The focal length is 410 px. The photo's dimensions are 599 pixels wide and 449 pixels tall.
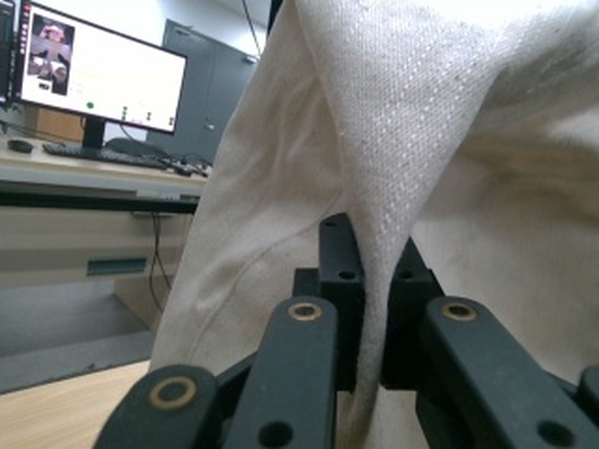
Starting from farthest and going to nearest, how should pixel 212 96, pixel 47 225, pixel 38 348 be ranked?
pixel 212 96, pixel 38 348, pixel 47 225

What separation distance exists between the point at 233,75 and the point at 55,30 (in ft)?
10.953

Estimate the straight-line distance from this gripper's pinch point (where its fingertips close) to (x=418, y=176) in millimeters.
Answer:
31

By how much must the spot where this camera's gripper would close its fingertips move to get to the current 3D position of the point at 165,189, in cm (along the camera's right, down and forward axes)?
(-49.3, -13.2, 136.8)

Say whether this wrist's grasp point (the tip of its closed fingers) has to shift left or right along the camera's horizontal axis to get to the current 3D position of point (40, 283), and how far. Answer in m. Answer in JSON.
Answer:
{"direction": "left", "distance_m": 0.896}

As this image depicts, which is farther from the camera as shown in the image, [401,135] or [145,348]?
[145,348]

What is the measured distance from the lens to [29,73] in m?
1.504

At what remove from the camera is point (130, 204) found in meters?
1.242

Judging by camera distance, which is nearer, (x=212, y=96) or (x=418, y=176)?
(x=418, y=176)

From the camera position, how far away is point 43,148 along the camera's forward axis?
1.507 meters

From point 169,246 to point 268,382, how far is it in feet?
5.741

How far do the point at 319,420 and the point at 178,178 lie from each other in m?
1.685

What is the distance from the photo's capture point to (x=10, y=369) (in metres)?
1.440

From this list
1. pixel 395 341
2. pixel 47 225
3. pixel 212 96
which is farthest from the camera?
pixel 212 96

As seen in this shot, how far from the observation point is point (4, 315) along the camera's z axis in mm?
1751

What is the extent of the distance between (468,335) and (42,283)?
1637 millimetres

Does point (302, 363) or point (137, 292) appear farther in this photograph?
point (137, 292)

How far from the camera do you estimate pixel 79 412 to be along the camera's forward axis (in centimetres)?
49.5

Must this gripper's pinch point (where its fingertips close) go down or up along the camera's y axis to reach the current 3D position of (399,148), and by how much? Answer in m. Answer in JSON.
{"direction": "up", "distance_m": 0.025}

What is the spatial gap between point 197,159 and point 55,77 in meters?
0.751

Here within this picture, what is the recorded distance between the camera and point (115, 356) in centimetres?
164.9

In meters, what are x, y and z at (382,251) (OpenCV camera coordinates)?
(0.018, 0.006, 0.086)

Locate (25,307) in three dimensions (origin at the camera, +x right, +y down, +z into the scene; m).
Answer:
(-1.221, 0.372, 1.852)

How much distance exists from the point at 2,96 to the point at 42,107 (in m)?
0.121

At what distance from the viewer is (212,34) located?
4.711m

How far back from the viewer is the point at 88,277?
1.526m

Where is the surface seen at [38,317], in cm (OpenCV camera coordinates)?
(-112.8, 40.1, 179.5)
